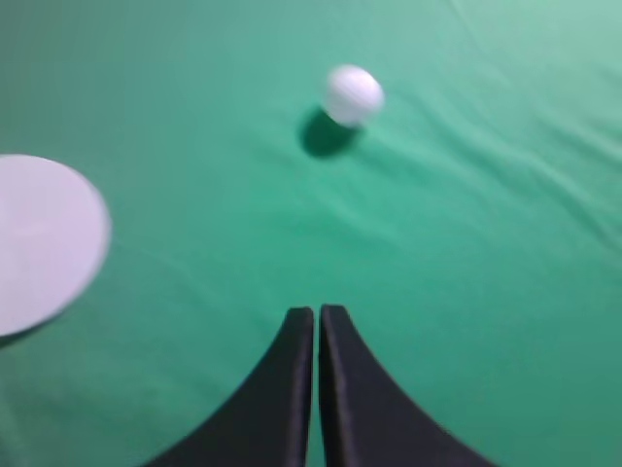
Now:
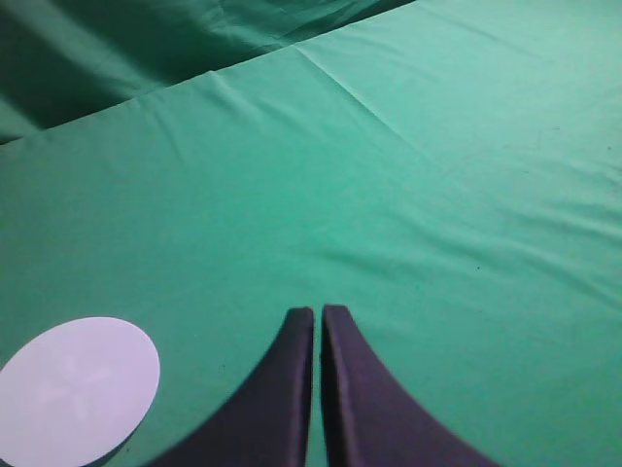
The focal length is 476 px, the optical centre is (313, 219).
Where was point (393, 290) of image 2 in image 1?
[392, 193]
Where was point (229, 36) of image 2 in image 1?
out of view
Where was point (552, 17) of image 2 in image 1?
out of view
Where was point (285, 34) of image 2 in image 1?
out of view
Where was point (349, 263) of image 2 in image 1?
[349, 149]
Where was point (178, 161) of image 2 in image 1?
out of view
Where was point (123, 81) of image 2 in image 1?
out of view
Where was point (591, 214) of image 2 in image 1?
out of view
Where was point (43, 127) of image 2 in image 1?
out of view
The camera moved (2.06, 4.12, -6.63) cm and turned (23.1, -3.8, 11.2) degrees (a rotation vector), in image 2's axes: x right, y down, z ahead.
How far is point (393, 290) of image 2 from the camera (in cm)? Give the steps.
Same point in image 1: (392, 193)
Lens distortion: small
Without the rotation = (392, 193) rotated by (-23.1, 3.8, -11.2) degrees = (443, 372)
Disparity in y = 372 − 290 = 82 px
Pixels from centre = 372 − 219 = 153 px
Depth = (focal length × move down − pixels from centre × move ahead) ÷ disparity = (476 × 4.12 − 153 × (-6.63)) ÷ 82 = (1961.12 − (-1014.39)) ÷ 82 = 2975.51 ÷ 82 = 36.3 cm
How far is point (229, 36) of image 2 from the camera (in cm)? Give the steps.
Same point in image 1: out of view, so can't triangulate
Depth ≈ 61.4 cm
